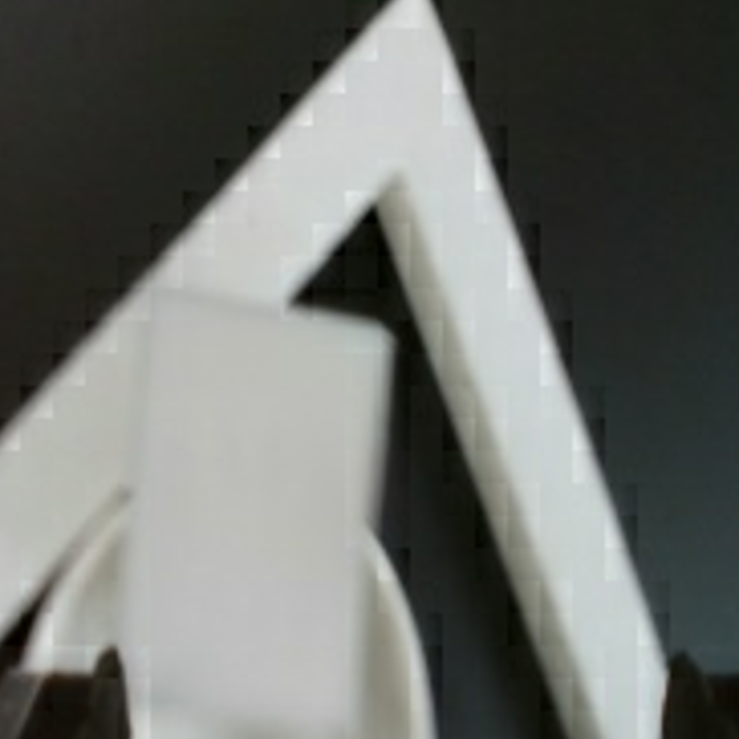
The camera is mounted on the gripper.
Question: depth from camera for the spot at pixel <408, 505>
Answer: 184mm

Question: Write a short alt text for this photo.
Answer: Pale, smooth pieces, including an angled frame, a block and a curved rim, sit against a dark background.

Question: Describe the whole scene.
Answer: A white, angled piece with two straight arms meeting at a point fills much of the view against a dark surface. A pale rectangular block overlaps its left arm, and a rounded white rim shows behind the block near the bottom. Dark gripper tips are partly visible at the lower left and lower right corners.

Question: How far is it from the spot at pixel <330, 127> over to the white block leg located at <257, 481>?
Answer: 61mm

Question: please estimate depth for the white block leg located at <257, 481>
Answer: 107mm

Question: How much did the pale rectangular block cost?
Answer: Can't tell from the photo.

